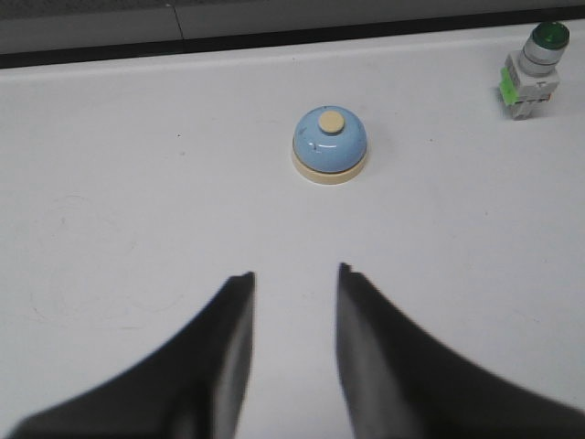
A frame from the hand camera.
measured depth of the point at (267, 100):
16 in
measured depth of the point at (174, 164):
15 in
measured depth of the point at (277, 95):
16 in
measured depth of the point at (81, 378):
12 in
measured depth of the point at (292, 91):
16 in
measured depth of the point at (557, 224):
14 in
